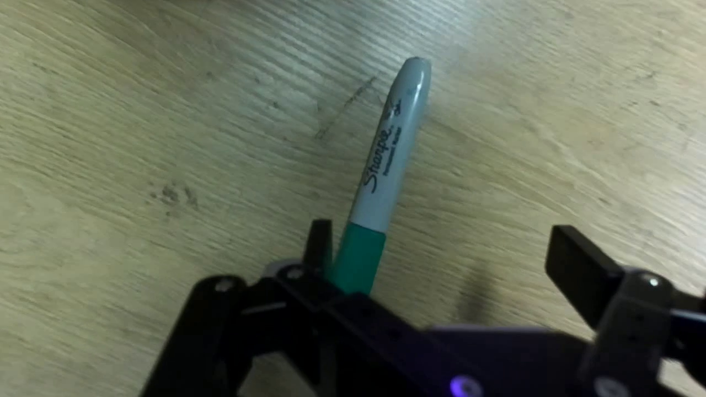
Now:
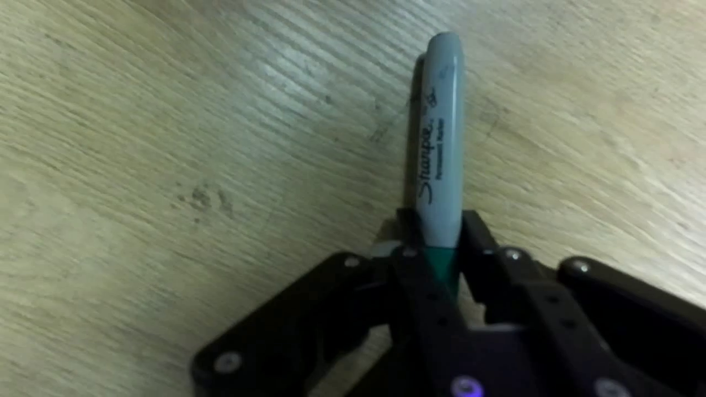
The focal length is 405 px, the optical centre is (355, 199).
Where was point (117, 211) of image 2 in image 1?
[100, 209]
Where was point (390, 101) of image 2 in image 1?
[330, 103]
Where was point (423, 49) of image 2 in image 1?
[358, 56]
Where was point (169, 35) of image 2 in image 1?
[136, 57]
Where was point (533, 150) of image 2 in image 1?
[461, 140]
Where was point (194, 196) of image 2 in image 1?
[164, 193]
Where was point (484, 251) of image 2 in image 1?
on the gripper
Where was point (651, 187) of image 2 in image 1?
[572, 167]
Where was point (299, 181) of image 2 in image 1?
[254, 176]
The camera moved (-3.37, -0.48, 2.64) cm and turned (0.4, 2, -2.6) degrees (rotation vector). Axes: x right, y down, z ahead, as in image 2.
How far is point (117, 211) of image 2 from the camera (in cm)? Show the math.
Match in image 1: (100, 209)
Lens distortion: small
Without the rotation = (100, 209) rotated by (-0.4, -2, 2.6) degrees = (80, 200)
Parallax in x = 80 - 117 = -37 px
Pixels from centre = 80 - 355 = -275 px
Depth = (focal length * move right - pixels from centre * move ahead) / parallax = (405 * (-3.37) - (-275) * 2.64) / (-37) = (-1364.85 - (-726)) / (-37) = -638.85 / (-37) = 17.3 cm
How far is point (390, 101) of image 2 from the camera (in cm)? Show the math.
Match in image 1: (330, 103)
Lens distortion: small
Without the rotation = (330, 103) rotated by (-0.4, -2, 2.6) degrees = (320, 104)
Parallax in x = 320 - 390 = -70 px
Pixels from centre = 320 - 355 = -35 px
Depth = (focal length * move right - pixels from centre * move ahead) / parallax = (405 * (-3.37) - (-35) * 2.64) / (-70) = (-1364.85 - (-92.4)) / (-70) = -1272.45 / (-70) = 18.2 cm
